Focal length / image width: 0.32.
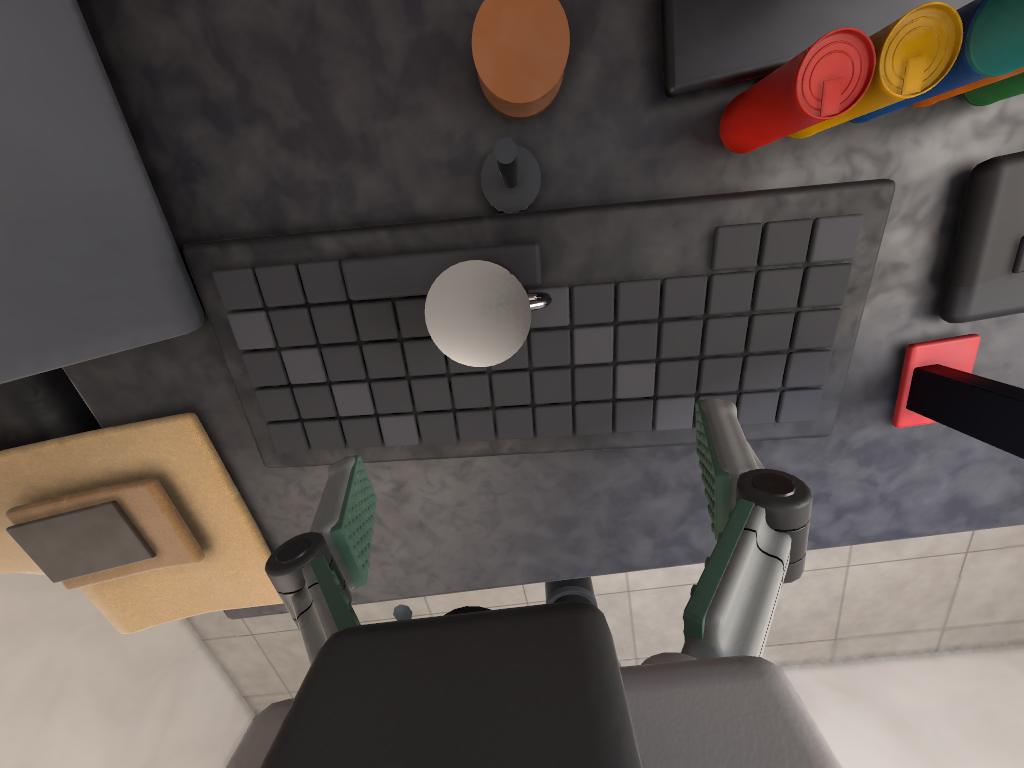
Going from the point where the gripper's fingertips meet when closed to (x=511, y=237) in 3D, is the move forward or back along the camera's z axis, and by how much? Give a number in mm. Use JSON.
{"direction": "forward", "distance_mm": 265}

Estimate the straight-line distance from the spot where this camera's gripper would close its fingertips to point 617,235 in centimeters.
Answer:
34.7

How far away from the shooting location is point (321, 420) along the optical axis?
0.505m

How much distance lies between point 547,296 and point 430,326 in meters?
0.120

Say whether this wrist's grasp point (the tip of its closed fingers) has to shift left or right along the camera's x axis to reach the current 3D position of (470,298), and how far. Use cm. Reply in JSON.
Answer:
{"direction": "left", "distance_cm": 4.3}

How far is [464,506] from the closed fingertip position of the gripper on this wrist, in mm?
469

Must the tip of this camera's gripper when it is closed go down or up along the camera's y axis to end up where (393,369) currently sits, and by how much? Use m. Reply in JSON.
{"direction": "up", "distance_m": 0.048}

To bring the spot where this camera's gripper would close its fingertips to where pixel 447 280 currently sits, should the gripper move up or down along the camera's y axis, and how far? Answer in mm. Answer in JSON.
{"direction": "up", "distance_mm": 121}

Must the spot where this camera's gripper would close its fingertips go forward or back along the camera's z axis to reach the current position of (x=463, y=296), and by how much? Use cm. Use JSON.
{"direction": "forward", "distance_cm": 17.4}

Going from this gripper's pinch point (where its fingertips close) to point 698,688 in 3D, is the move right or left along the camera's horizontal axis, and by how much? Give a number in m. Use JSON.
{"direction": "right", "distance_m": 0.018}

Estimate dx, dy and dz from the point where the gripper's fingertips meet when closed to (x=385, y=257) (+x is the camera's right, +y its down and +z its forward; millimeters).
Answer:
(-151, -175, 265)

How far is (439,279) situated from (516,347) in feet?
0.303

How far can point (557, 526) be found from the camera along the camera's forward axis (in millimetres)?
595

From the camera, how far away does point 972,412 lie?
1.349 ft

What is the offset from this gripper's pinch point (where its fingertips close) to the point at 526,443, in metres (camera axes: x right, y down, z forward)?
(0.015, 0.055, 0.361)

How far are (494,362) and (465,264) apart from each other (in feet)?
0.304

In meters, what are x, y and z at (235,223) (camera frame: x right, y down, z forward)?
(-0.336, -0.195, 0.444)

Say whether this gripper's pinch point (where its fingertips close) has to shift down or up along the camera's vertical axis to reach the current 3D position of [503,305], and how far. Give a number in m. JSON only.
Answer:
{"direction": "up", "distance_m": 0.100}

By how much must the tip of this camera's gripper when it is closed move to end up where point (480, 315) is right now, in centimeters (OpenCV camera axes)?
(-3.5, -9.2, 18.0)

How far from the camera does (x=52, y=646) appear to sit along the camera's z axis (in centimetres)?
143.7
